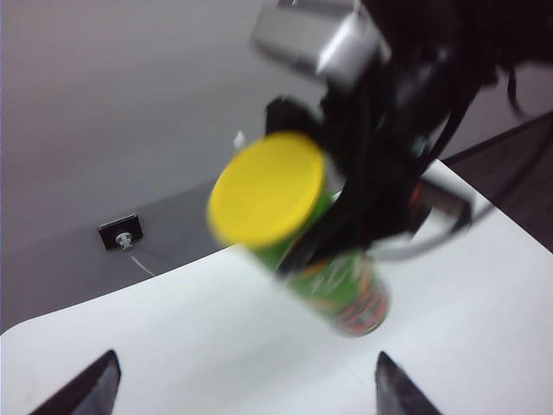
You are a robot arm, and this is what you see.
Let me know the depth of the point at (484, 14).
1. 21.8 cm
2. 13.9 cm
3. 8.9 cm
1. 21.8 cm

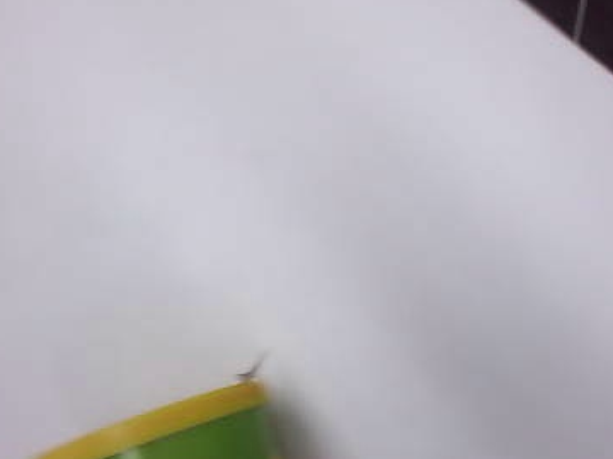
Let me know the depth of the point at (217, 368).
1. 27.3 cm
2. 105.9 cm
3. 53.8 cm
1. 27.3 cm

